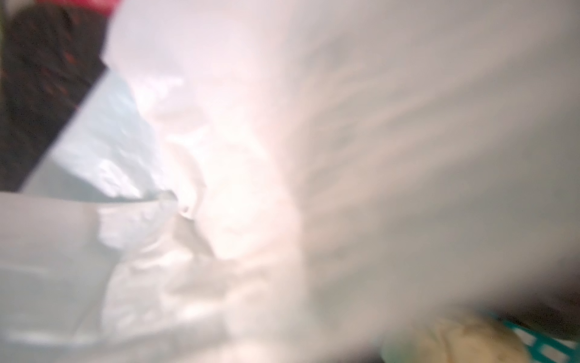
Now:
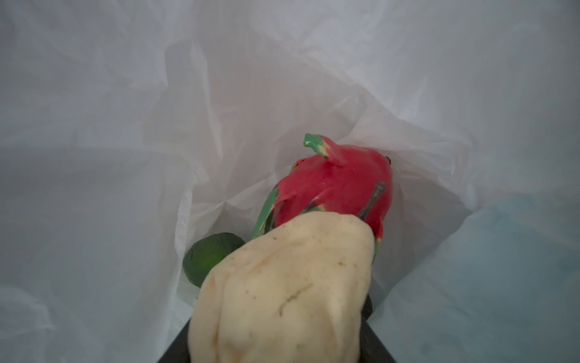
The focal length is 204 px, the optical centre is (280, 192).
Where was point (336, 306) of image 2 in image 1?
moved
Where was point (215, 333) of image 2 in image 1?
moved
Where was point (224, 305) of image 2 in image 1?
moved
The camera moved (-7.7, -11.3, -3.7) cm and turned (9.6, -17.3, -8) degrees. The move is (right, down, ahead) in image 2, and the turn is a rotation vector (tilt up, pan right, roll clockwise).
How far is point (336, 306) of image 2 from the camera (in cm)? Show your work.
In image 1: it moved, so can't triangulate
Estimated depth ≈ 6.9 cm
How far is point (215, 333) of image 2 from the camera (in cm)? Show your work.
In image 1: it moved, so can't triangulate
Estimated depth ≈ 6.7 cm
